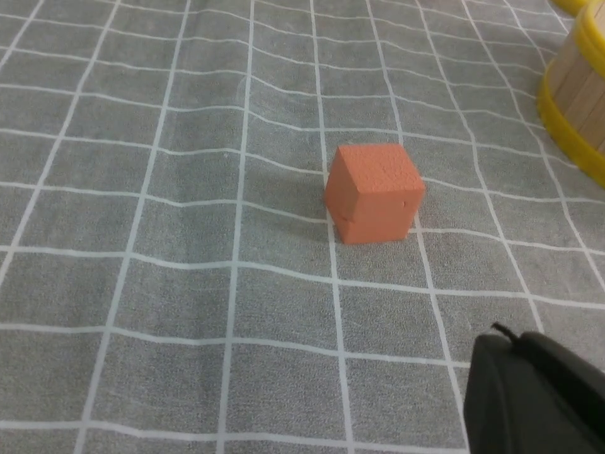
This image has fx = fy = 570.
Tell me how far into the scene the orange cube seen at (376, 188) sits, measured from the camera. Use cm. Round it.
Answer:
27cm
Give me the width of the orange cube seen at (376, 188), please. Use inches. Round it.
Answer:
2in
